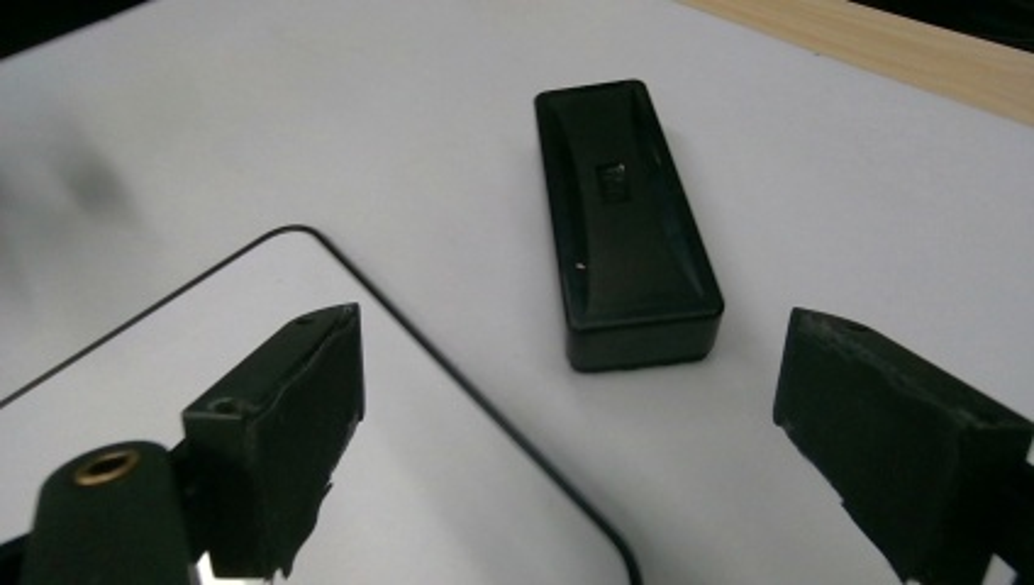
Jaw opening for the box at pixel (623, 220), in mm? Just about 47 mm.
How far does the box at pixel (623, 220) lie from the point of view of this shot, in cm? Close to 18.2 cm.
